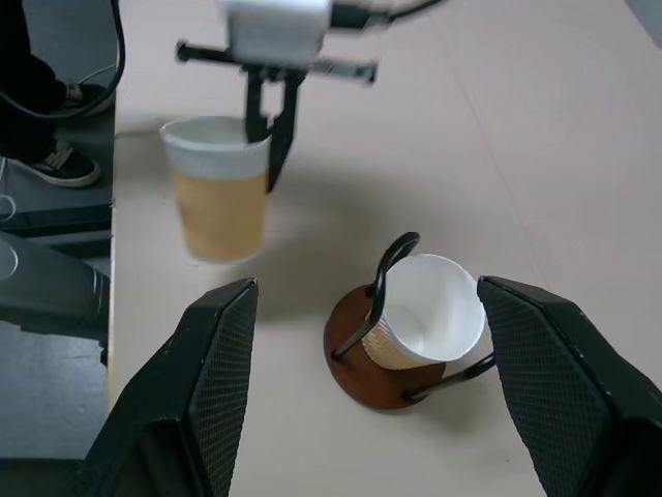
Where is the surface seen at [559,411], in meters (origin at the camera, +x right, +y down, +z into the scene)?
(0.040, 0.028, 0.069)

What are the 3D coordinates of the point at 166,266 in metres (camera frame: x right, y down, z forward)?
(-0.132, 0.015, 0.337)

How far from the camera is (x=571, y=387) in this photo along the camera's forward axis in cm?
6.6

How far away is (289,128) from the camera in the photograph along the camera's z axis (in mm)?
271

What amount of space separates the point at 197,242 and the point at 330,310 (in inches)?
4.98

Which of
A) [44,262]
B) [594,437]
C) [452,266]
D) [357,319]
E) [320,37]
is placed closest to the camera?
[594,437]

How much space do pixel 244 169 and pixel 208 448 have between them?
199mm

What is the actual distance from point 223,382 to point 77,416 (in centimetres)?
102.2

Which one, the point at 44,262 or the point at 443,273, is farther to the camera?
the point at 44,262

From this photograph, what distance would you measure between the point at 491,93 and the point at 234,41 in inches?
15.84

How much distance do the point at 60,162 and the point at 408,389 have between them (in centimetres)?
109.2

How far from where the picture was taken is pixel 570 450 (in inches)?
2.63

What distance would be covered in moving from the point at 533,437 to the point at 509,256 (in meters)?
0.36

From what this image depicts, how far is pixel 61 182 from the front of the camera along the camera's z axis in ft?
3.47

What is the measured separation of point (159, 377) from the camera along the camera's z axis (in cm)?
6.4

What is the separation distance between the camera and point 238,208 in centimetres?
26.0

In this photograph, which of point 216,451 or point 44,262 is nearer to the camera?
point 216,451

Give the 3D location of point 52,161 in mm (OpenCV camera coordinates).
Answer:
(-692, -222, 1022)

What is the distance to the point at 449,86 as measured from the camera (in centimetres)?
49.3

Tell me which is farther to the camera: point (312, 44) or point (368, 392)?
point (368, 392)

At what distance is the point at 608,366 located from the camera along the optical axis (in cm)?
6.5

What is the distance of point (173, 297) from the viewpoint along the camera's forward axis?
0.33 metres

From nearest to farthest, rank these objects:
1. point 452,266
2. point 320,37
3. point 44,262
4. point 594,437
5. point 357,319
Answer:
1. point 594,437
2. point 320,37
3. point 452,266
4. point 357,319
5. point 44,262
